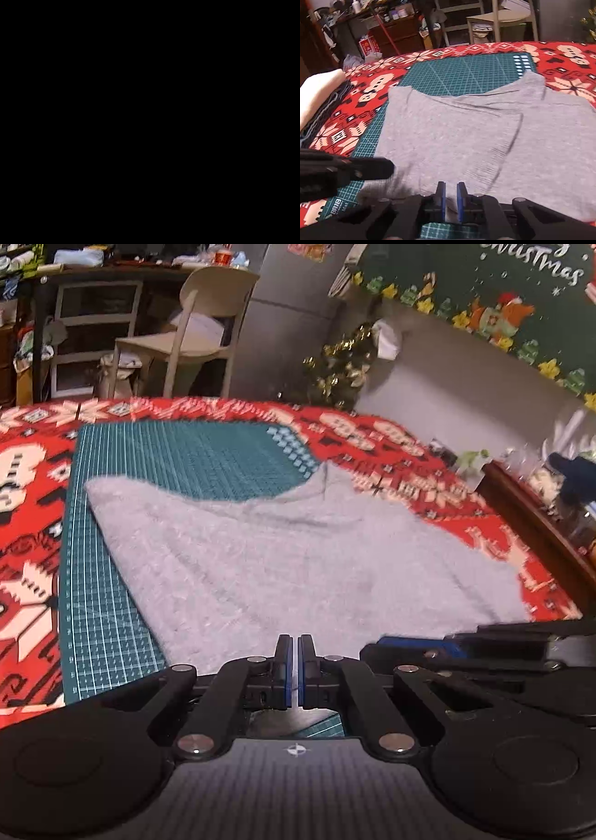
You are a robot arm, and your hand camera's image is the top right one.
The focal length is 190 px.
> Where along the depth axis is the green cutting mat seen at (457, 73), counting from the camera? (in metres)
0.40
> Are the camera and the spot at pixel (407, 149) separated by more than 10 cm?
Yes
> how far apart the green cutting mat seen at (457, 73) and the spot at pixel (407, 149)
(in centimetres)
22
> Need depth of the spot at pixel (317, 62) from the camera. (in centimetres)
213
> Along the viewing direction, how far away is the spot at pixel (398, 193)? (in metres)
0.20
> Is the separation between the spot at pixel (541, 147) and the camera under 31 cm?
Yes
